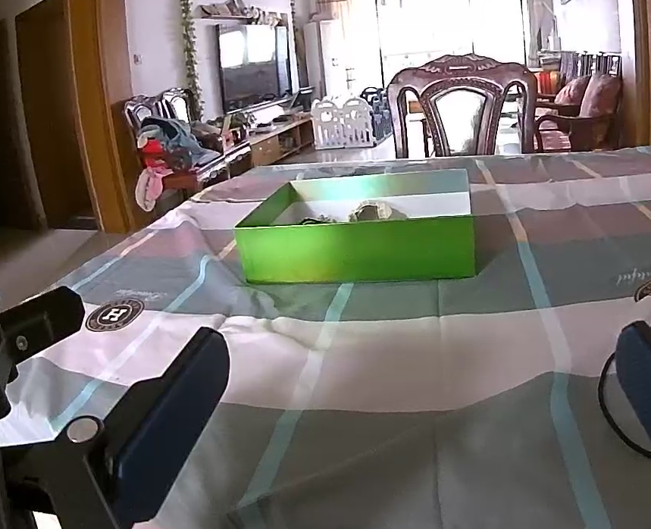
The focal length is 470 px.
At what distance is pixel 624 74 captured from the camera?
2.13 m

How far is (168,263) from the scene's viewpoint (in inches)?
26.56

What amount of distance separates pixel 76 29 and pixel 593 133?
380.5 centimetres

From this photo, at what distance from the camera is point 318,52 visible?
17.769 ft

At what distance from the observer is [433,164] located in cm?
99.1

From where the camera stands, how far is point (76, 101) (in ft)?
10.29

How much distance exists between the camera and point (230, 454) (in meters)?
0.32

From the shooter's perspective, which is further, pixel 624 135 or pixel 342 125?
pixel 342 125

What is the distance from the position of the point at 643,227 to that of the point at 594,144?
241.1cm

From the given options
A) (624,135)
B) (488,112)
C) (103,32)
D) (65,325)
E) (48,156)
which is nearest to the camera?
(65,325)

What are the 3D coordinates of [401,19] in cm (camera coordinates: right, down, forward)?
(80.2, -285.0, 486.8)

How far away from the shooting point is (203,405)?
110 millimetres

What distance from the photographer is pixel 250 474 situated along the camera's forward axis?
11.72 inches

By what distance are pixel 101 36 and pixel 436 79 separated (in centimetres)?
286.6

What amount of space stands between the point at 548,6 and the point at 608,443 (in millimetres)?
5621

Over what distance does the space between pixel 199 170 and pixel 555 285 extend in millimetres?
3203

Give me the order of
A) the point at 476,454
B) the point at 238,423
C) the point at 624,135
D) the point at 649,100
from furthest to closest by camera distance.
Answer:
the point at 624,135 → the point at 649,100 → the point at 238,423 → the point at 476,454

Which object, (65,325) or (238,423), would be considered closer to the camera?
(65,325)

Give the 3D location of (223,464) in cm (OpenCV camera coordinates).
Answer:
(-7.8, 14.3, 30.8)

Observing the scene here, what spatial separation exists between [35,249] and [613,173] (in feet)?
13.29

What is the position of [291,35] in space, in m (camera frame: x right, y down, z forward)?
(-0.532, -2.857, 5.446)

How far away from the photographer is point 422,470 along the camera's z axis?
0.910 ft

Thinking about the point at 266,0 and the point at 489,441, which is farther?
the point at 266,0
